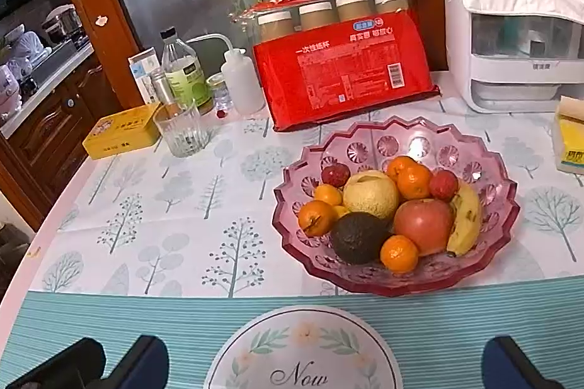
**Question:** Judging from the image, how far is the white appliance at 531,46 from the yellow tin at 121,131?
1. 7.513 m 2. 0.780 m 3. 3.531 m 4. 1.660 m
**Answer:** 2

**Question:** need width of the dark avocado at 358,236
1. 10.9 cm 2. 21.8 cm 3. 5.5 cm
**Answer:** 3

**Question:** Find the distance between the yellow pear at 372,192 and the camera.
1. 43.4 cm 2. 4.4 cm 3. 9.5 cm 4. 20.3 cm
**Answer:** 1

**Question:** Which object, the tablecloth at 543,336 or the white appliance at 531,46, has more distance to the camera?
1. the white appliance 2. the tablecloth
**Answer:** 1

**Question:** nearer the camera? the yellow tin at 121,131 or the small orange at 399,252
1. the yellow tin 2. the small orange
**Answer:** 2

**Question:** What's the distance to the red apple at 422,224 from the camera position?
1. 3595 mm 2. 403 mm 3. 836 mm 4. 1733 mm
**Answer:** 2

